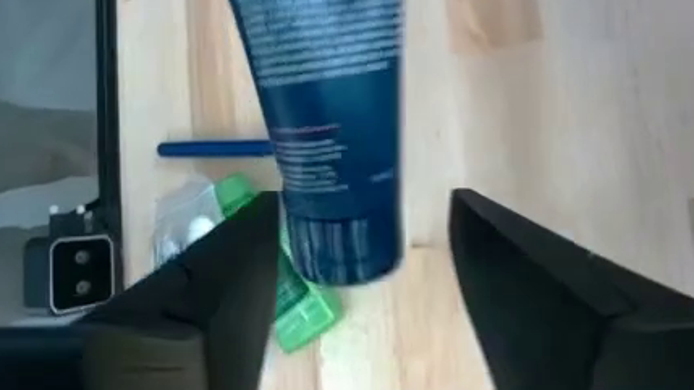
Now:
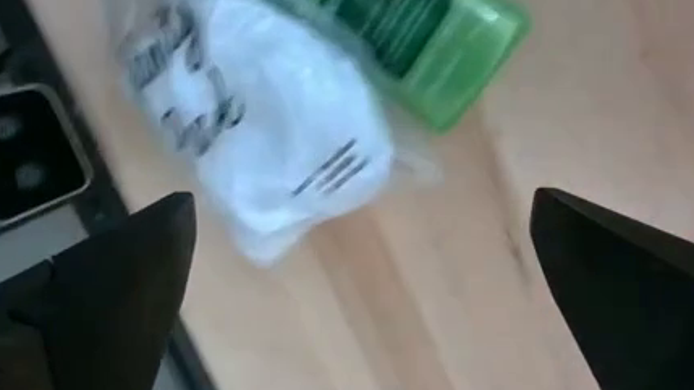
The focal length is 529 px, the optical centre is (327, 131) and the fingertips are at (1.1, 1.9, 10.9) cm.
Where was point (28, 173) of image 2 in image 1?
[82, 286]
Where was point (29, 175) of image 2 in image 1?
[82, 287]
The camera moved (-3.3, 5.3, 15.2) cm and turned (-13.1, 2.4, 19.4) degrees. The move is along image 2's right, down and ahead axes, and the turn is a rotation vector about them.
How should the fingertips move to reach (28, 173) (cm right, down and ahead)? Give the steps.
In image 1: (82, 286)
Lens distortion: small
With the camera's turn undone = (82, 286) rotated by (13.1, -2.4, -19.4) degrees = (113, 237)
Shift in x = 113 - 28 = 85 px
Pixels from centre = 113 - 327 = -214 px
Depth = (focal length × move right - pixels from centre × move ahead) / shift = (529 × (-3.3) - (-214) × 15.2) / 85 = (-1745.7 - (-3252.8)) / 85 = 1507.1 / 85 = 17.7 cm
Right of the camera = (x - centre x) × depth / focal length = (28 - 327) × 17.7 / 529 = -10.0 cm
Down from the camera = (y - centre y) × depth / focal length = (173 - 131) × 17.7 / 529 = 1.4 cm
Offset = (right, down, depth) - fingertips = (-10.0, 1.4, 17.7) - (1.1, 1.9, 10.9) = (-11.1, -0.5, 6.8) cm
Between the fingers? no
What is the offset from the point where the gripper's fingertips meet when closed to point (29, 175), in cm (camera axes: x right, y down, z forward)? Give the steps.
In image 1: (82, 287)
Lens distortion: small
With the camera's turn undone = (82, 287) rotated by (13.1, -2.4, -19.4) degrees = (113, 238)
Shift in x = 113 - 29 = 84 px
Pixels from centre = 113 - 327 = -214 px
Depth = (focal length × move right - pixels from centre × move ahead) / shift = (529 × (-3.3) - (-214) × 15.2) / 84 = (-1745.7 - (-3252.8)) / 84 = 1507.1 / 84 = 17.9 cm
Right of the camera = (x - centre x) × depth / focal length = (29 - 327) × 17.9 / 529 = -10.1 cm
Down from the camera = (y - centre y) × depth / focal length = (175 - 131) × 17.9 / 529 = 1.5 cm
Offset = (right, down, depth) - fingertips = (-10.1, 1.5, 17.9) - (1.1, 1.9, 10.9) = (-11.2, -0.4, 7.0) cm
Between the fingers? no
